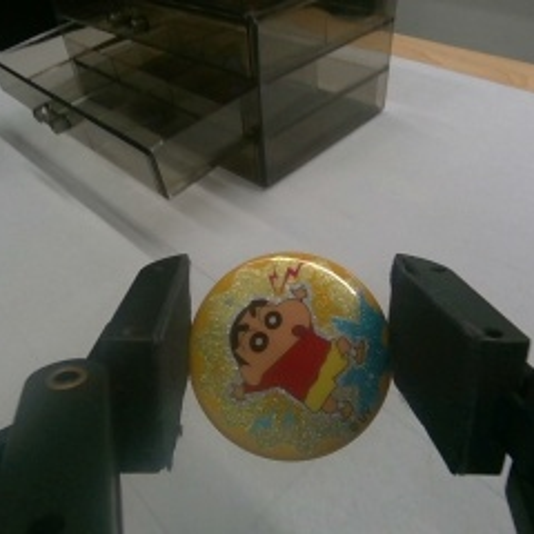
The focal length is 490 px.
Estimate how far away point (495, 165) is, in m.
0.306
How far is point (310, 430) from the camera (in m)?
0.084
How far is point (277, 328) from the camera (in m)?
0.085
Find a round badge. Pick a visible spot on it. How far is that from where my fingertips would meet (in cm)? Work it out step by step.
Where the fingertips would meet: pixel (286, 294), depth ≈ 11.2 cm
Round badge: pixel (290, 370), depth ≈ 8.4 cm
Forward = object depth − fingertip depth = 8.4 − 11.2 = -2.8 cm
Right of the fingertips ≈ -0.2 cm
Down from the fingertips ≈ 1.2 cm
Distance = √(forward² + right² + down²) = √((-2.8)² + (-0.2)² + 1.2²) = 3.1 cm
